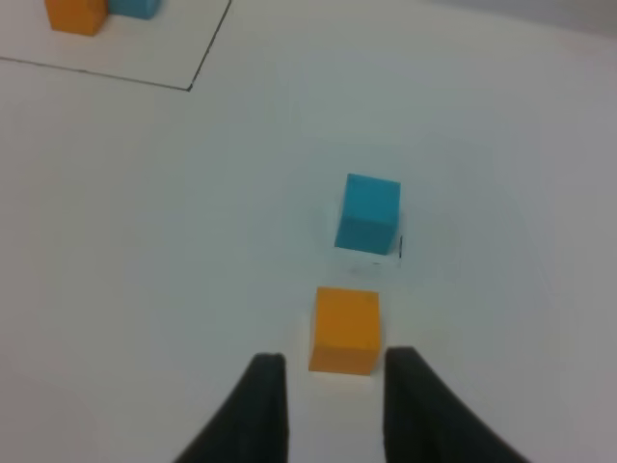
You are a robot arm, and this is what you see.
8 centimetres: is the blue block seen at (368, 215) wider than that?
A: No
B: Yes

A

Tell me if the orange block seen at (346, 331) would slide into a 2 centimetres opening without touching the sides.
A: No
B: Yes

A

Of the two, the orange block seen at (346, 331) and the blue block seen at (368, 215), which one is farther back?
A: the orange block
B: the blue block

B

